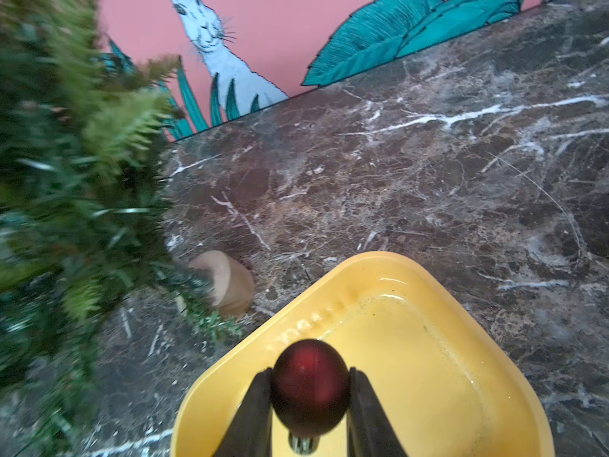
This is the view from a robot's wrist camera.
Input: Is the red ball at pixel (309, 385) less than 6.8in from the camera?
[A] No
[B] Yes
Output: B
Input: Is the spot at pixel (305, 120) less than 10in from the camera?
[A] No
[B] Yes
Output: A
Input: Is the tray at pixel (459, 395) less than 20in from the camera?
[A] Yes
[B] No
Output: A
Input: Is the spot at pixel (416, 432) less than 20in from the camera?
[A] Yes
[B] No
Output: A
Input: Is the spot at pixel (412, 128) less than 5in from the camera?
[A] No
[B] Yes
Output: A
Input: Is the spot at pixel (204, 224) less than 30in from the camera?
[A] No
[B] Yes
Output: B
